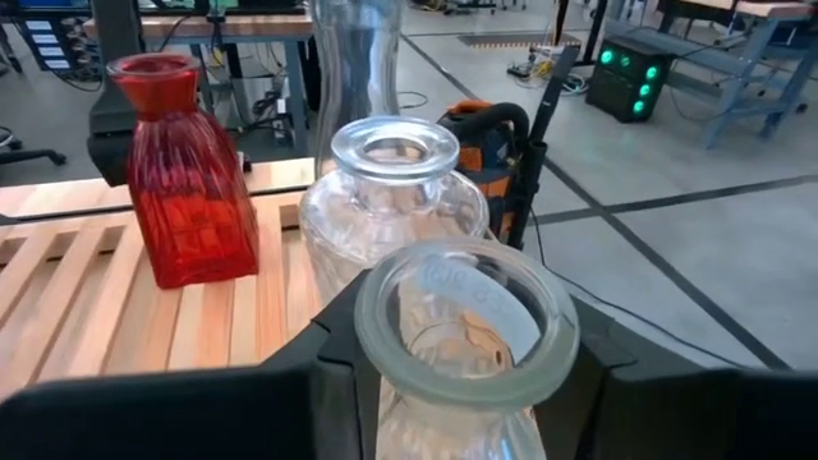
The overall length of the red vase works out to 11.4cm.
